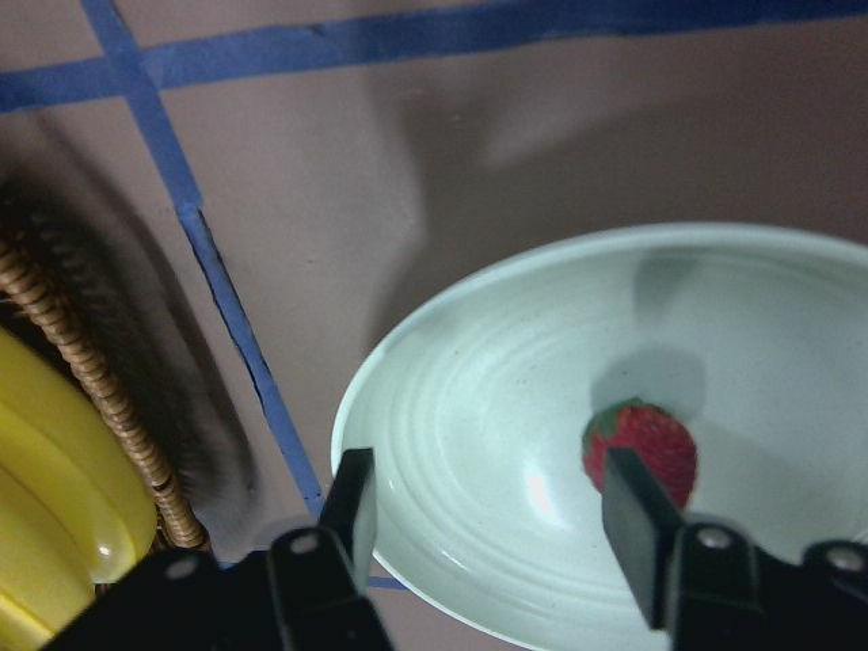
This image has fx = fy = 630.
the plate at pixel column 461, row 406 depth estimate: 199 millimetres
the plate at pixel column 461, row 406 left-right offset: left: 7 millimetres
